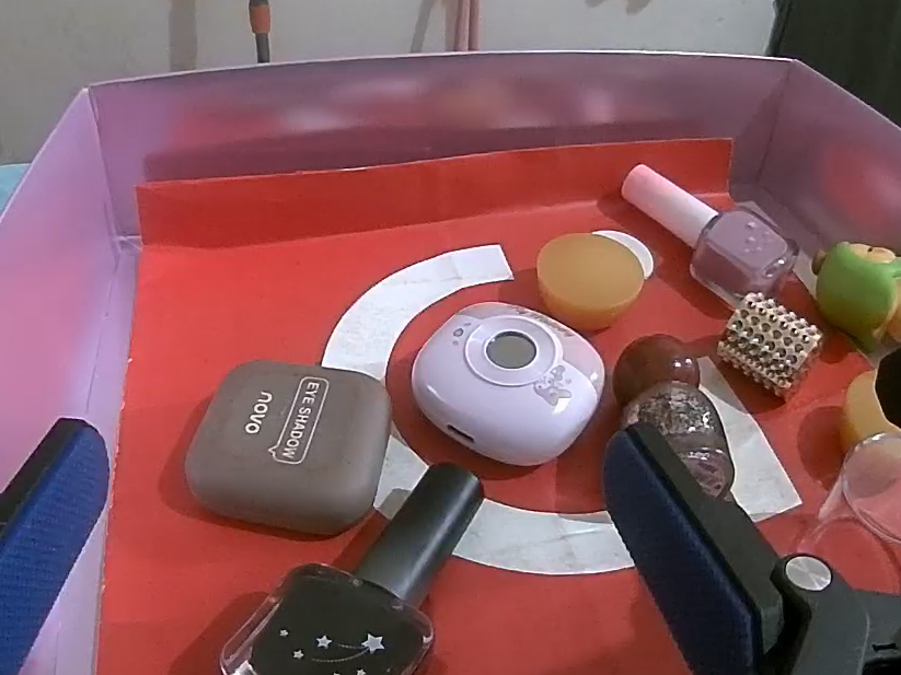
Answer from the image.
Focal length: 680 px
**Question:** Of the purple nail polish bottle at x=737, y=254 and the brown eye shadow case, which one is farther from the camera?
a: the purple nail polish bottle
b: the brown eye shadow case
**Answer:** a

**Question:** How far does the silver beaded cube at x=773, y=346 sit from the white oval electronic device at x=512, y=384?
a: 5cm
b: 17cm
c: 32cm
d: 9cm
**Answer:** d

